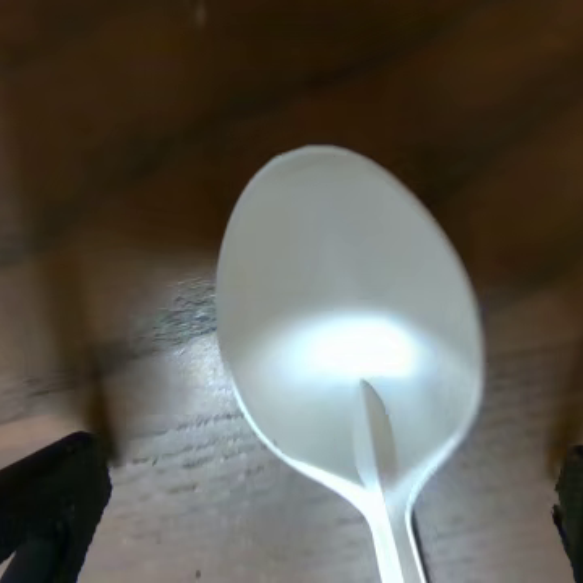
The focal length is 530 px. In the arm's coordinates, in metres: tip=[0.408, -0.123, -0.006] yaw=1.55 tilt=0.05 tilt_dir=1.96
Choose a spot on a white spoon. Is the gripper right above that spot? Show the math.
White spoon: at (353, 350)
Spot straight below the gripper: (327, 482)
Offset right in the image ~ 0.004 m
Offset up in the image ~ 0.027 m
Image right, in the arm's axes = (cos(yaw), sin(yaw)) = (cos(1.55), sin(1.55)) = (0.021, 1.000)
Image up, in the arm's axes = (-sin(yaw), cos(yaw)) = (-1.000, 0.021)
Move = offset right * image right + offset up * image up = 0.004 * (0.021, 1.000) + 0.027 * (-1.000, 0.021) = (-0.027, 0.005) m
Target = tip + move = (0.408, -0.123) + (-0.027, 0.005) = (0.381, -0.118) m
Distance to move = sqrt((-0.027)**2 + 0.005**2) = 0.027 m
Lined up (within 0.02 m)? 0.027 >= 0.02, so no
